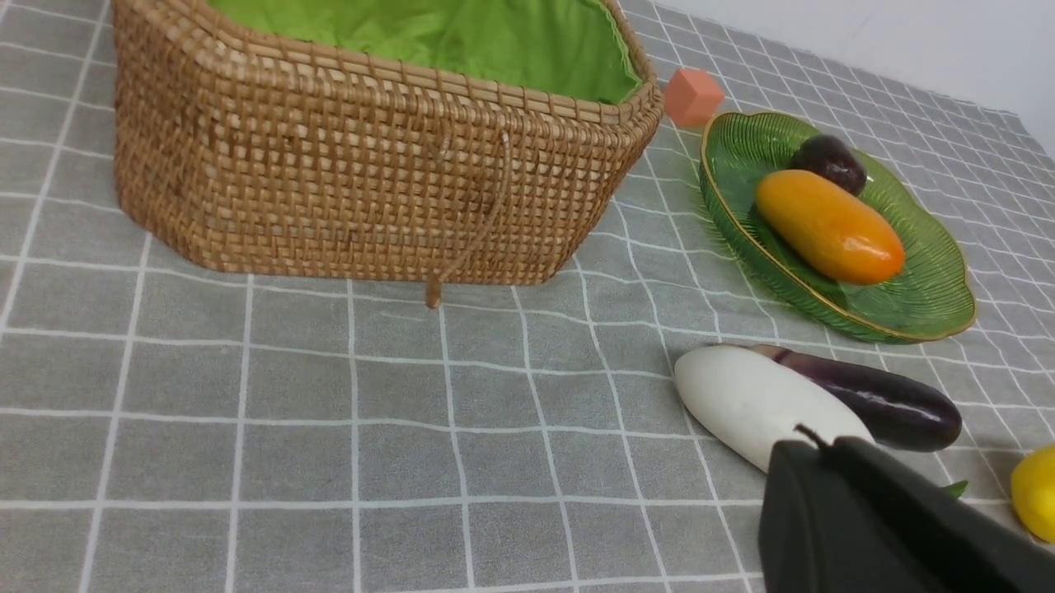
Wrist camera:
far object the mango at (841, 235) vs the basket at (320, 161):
The mango.
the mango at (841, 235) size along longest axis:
11.8 cm.
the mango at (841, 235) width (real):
5.7 cm.
